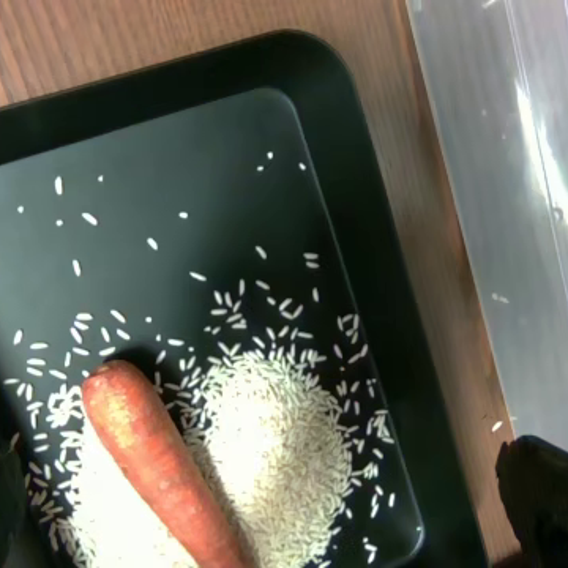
From the end effector fingertips to the shallow black tray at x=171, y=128 it is 16.0 centimeters.
